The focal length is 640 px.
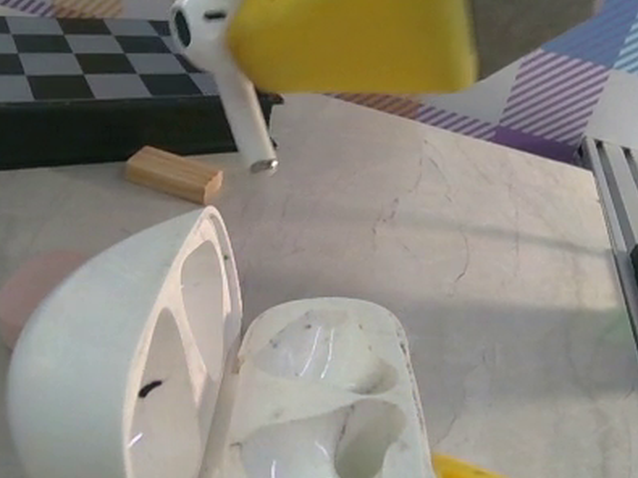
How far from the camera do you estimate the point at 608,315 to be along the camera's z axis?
419mm

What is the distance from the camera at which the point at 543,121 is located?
676 mm

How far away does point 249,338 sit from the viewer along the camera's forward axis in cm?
7.9

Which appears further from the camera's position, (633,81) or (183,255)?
(633,81)

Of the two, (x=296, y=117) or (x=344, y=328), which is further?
(x=296, y=117)

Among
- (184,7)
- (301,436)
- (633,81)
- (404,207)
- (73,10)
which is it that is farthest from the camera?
(73,10)

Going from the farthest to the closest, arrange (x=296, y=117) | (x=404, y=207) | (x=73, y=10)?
(x=73, y=10)
(x=296, y=117)
(x=404, y=207)

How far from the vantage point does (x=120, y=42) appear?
0.534 m

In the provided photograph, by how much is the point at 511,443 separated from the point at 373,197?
0.734 feet

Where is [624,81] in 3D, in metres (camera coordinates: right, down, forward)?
(0.309, -0.159, 0.637)

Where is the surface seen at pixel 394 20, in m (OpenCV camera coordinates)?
(0.011, -0.031, 0.092)

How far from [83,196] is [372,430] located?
39.0 cm

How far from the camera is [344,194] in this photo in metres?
0.482

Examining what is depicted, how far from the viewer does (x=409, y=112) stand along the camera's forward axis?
2.309ft

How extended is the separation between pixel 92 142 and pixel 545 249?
337 mm

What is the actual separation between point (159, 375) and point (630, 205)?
0.580 metres

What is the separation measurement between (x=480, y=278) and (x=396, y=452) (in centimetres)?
38.0

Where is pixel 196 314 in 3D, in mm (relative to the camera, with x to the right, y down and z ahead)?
(-15, 9, 76)

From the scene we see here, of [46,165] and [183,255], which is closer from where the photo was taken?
[183,255]

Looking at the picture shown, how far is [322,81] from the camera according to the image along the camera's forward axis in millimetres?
105

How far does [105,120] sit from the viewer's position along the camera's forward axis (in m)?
0.443

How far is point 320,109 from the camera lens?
601 mm
